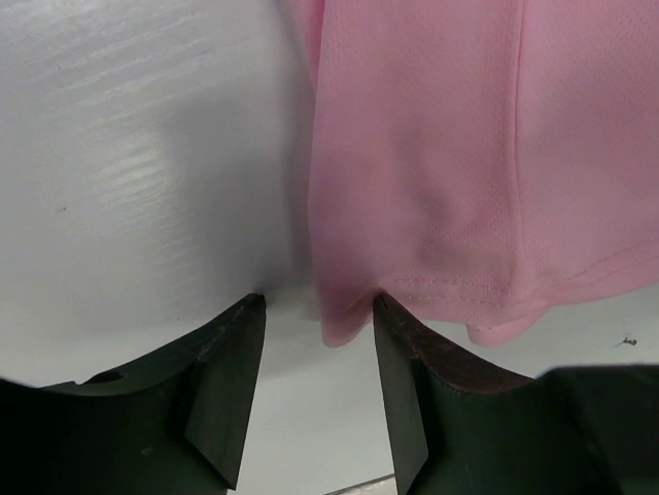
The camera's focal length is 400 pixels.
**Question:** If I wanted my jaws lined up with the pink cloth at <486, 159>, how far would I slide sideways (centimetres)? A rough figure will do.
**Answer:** The side-to-side move that centers the gripper on the pink cloth at <486, 159> is 5 centimetres to the right.

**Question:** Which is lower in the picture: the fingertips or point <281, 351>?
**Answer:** In the picture, point <281, 351> appears lower than the fingertips.

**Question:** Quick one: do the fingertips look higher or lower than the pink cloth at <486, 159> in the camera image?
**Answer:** The fingertips are lower in the camera image.

